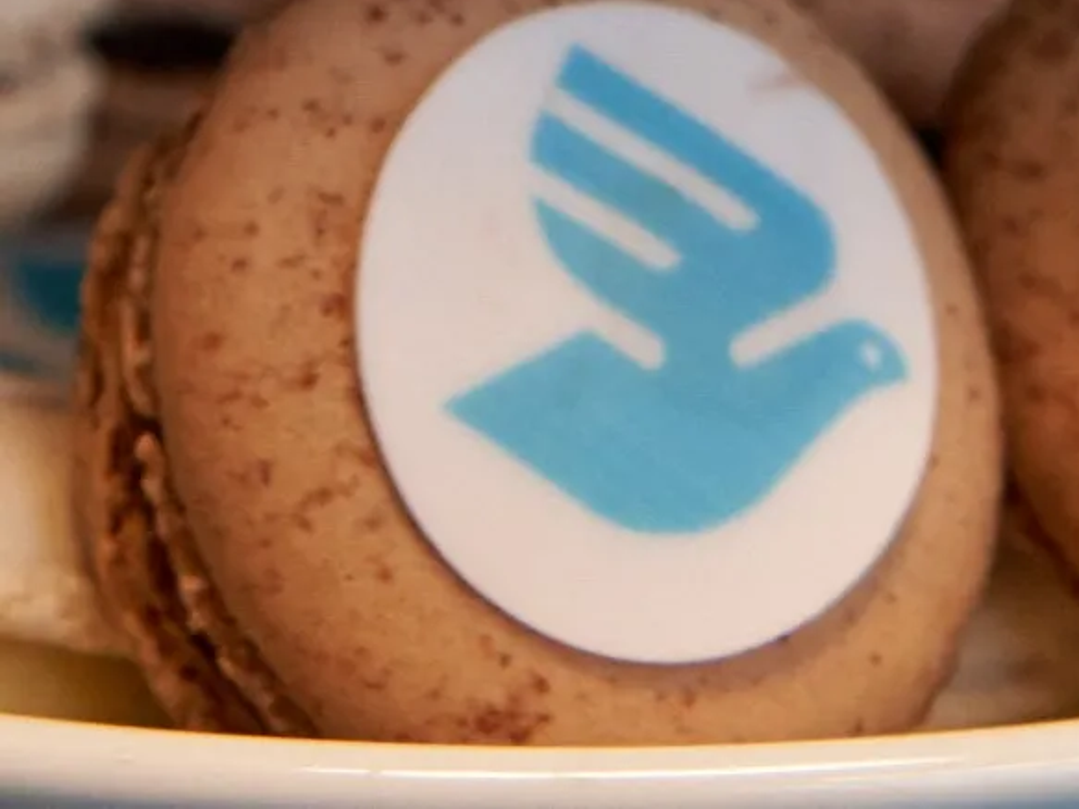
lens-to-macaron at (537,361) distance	7 in.
